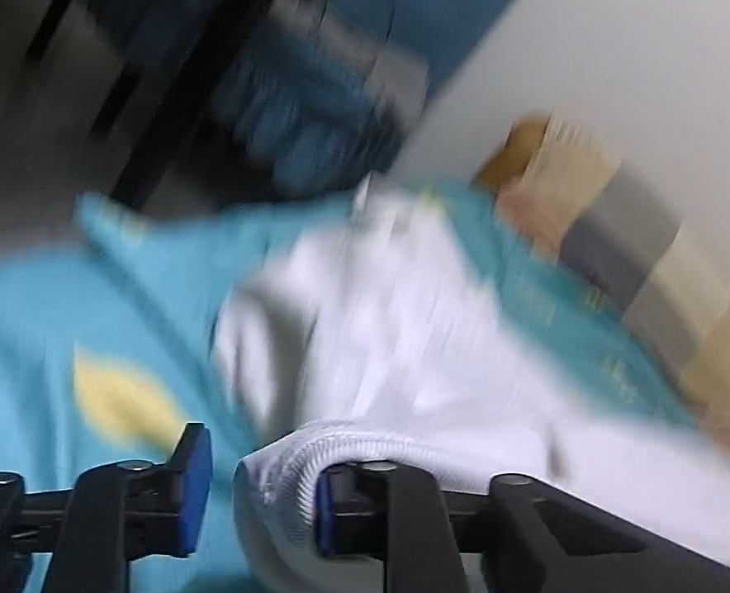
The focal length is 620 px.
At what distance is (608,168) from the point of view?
3.801ft

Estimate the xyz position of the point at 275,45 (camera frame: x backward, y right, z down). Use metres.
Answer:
(-1.055, -0.152, -0.459)

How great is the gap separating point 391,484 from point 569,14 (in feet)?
4.690

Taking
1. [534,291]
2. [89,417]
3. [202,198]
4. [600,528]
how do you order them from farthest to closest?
[202,198]
[534,291]
[89,417]
[600,528]

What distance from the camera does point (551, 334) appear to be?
802mm

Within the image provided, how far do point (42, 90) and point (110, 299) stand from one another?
3.673ft

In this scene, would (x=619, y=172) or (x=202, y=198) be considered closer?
(x=619, y=172)

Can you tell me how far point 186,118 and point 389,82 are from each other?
0.442m

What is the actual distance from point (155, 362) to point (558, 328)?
0.649 metres

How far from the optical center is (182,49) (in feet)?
3.549

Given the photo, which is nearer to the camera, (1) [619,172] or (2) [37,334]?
(2) [37,334]

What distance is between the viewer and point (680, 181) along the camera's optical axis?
1242 mm

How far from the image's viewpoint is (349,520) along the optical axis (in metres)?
0.097

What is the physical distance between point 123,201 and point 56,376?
0.800 m

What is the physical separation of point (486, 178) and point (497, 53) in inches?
13.43

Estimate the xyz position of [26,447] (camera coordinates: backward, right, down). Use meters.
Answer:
(-0.219, -0.136, 0.063)

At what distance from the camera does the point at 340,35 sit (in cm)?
119.2

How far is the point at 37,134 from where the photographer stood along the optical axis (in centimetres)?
107.2

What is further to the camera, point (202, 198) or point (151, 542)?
point (202, 198)

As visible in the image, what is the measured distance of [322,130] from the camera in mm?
1096

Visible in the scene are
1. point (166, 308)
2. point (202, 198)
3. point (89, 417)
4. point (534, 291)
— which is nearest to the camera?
point (89, 417)

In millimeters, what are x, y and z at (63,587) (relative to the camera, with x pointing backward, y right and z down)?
(-60, -34, 35)

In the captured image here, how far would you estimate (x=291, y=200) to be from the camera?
1.188 meters
